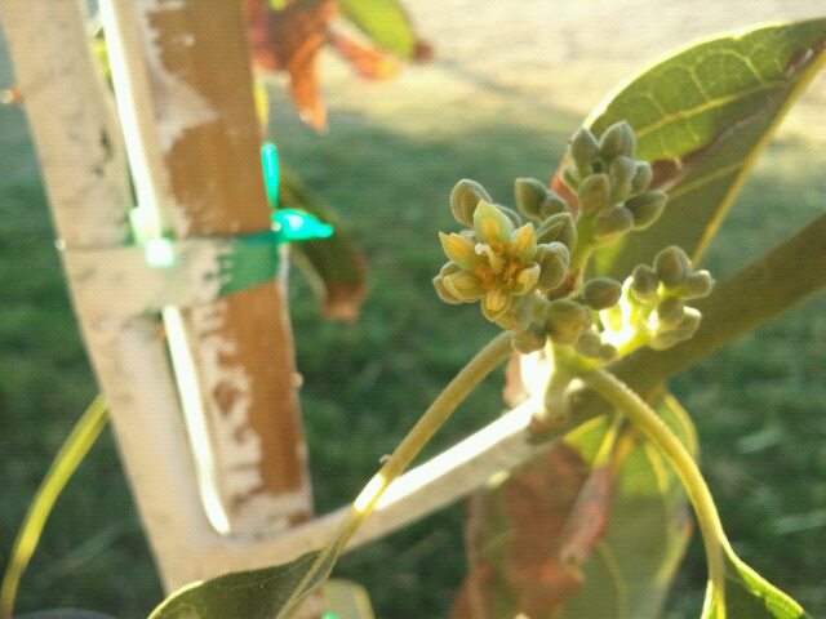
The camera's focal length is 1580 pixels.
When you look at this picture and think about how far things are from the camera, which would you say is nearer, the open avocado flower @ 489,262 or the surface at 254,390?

The open avocado flower @ 489,262.

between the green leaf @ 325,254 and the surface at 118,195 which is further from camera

The green leaf @ 325,254.

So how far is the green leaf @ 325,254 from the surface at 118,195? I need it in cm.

About 12.6 cm.

